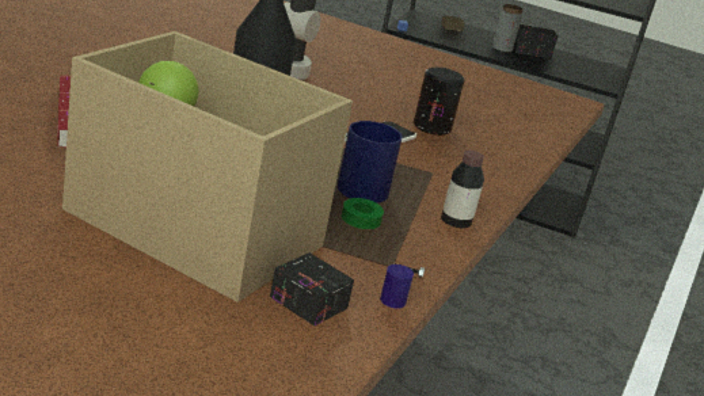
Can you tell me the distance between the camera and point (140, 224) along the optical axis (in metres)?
1.20

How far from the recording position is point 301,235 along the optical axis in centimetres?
124.5

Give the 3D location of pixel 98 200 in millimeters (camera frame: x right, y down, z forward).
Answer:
(-333, 3, 1228)

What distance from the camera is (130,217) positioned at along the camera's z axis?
120.7cm

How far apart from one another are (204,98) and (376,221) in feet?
1.01

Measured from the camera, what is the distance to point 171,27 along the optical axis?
2.03 metres

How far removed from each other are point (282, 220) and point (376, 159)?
292 mm

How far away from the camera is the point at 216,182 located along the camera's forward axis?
1115mm

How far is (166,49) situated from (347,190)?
0.35 m

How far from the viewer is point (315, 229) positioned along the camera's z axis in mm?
1276

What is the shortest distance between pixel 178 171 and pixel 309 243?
0.743 ft

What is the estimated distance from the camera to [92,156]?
1.21 m

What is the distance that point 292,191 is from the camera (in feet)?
3.84

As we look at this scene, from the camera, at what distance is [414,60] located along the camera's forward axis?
214.2 centimetres

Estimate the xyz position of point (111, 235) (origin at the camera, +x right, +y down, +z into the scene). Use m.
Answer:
(-0.317, 0.049, 1.236)

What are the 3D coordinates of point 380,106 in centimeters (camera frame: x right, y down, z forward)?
(5.5, -17.9, 184.5)

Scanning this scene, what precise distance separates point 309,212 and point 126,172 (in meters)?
0.24

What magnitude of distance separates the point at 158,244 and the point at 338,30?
45.54 inches
